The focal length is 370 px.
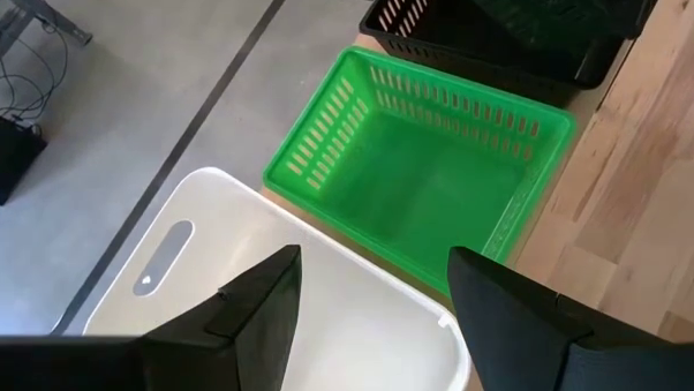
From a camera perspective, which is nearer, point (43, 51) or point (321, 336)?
point (321, 336)

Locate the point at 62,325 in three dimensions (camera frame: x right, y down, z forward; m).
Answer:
(-1.309, 0.600, 1.700)

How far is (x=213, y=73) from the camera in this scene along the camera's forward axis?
78.01 inches

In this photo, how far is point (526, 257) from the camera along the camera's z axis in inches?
14.44

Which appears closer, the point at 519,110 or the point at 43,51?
the point at 519,110

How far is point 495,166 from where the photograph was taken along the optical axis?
0.26 m

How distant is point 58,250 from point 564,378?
238.8 centimetres

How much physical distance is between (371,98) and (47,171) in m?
2.57

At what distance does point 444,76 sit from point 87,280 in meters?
2.05

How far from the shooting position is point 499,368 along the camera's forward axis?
0.258ft

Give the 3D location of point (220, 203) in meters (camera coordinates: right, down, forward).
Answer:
(-0.088, 0.006, 0.260)

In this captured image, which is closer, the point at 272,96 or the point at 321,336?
the point at 321,336

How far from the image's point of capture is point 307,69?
1.76 meters

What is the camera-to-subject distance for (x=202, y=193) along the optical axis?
0.25 metres

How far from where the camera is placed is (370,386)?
235 millimetres

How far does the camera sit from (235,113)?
1.82m

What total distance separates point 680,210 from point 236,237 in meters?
0.39

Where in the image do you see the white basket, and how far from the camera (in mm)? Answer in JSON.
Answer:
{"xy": [346, 326], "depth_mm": 252}
